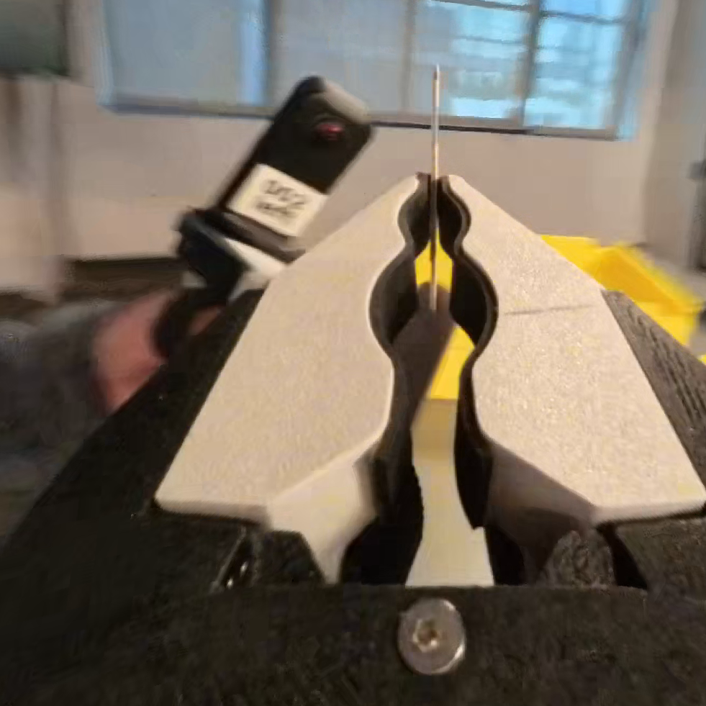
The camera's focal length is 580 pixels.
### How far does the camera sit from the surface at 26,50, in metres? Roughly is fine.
1.28 m

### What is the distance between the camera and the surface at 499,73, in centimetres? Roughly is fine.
303 cm

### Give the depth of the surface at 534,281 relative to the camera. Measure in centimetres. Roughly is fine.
9 cm

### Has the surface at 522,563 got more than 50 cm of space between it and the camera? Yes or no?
no

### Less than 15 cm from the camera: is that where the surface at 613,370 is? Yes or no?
yes

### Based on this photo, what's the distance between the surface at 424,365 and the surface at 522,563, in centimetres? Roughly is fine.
22 cm

